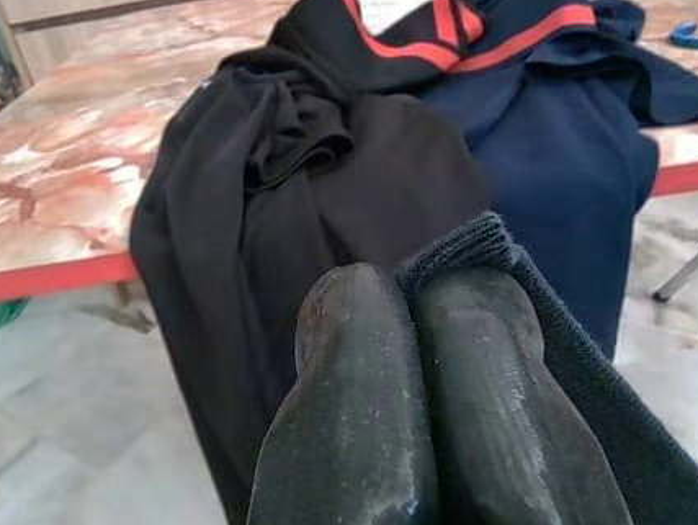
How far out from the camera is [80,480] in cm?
118.8

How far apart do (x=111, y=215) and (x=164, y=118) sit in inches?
7.02

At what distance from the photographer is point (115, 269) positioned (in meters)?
0.365

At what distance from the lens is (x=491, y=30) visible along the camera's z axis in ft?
1.607

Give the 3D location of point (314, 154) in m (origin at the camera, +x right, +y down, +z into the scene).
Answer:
(-0.019, -0.059, 0.360)

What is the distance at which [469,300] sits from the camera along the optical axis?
0.083 meters

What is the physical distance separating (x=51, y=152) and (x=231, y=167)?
0.257 metres

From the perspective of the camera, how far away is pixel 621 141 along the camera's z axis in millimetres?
356

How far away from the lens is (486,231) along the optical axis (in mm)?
96

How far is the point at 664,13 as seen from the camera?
0.594m

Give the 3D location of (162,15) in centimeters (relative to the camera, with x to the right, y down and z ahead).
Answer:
(-28.2, -37.4, 99.4)

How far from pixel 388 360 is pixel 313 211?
27.0cm

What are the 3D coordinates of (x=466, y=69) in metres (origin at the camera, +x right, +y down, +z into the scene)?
(0.085, -0.140, 0.476)

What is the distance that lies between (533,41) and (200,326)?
29.6 cm

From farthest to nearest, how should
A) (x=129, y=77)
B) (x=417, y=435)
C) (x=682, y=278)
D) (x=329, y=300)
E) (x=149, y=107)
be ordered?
(x=682, y=278) → (x=129, y=77) → (x=149, y=107) → (x=329, y=300) → (x=417, y=435)

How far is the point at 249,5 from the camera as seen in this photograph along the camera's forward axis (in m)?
0.950

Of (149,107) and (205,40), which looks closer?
(149,107)

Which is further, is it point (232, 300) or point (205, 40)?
point (205, 40)

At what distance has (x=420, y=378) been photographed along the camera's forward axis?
7.2 cm

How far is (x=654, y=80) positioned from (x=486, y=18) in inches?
5.62

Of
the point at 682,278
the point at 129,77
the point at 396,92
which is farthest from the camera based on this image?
the point at 682,278

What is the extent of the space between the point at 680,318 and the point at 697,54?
3.151ft

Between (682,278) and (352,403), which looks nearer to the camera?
(352,403)
